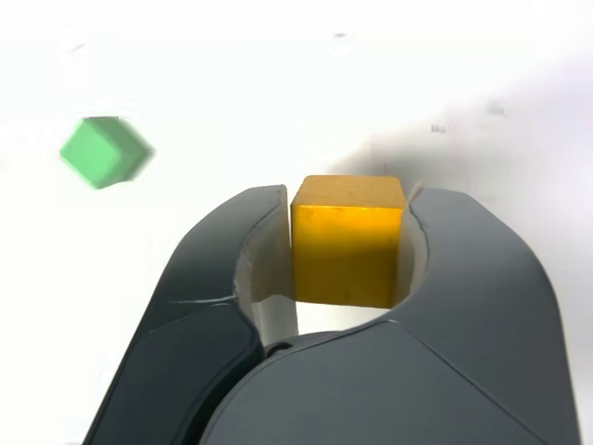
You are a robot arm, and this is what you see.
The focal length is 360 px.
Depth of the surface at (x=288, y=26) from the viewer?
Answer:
About 0.264 m from the camera.
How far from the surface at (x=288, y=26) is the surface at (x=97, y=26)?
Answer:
About 0.151 m apart.
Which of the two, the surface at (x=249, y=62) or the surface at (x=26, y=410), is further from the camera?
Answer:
My answer is the surface at (x=26, y=410).
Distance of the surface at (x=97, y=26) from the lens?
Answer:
Roughly 0.281 m from the viewpoint.
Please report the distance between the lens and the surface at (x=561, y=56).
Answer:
About 0.245 m.
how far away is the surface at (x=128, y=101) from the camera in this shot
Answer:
Looks like 0.296 m.
